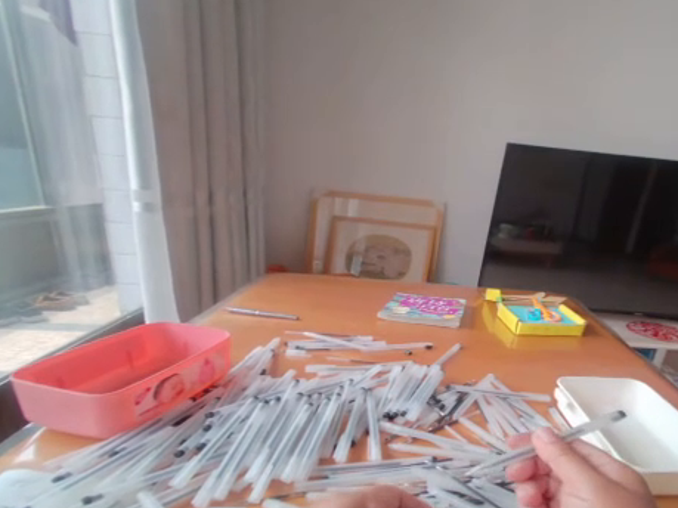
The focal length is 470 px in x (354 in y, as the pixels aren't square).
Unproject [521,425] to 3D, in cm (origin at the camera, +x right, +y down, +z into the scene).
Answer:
(22.0, 27.6, 51.3)

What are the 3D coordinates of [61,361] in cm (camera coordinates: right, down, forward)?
(-31.1, 16.9, 60.9)

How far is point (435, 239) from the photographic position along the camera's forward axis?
1.82 m

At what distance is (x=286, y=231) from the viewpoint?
1.95 metres

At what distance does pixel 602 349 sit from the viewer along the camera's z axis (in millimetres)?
797

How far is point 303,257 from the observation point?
2.04 meters

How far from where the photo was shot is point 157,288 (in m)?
1.34

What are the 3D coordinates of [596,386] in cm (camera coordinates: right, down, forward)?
(33.7, 22.9, 54.4)

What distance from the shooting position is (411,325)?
909mm

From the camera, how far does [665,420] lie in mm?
466

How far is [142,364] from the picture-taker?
685 mm

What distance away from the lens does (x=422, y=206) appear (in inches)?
69.92
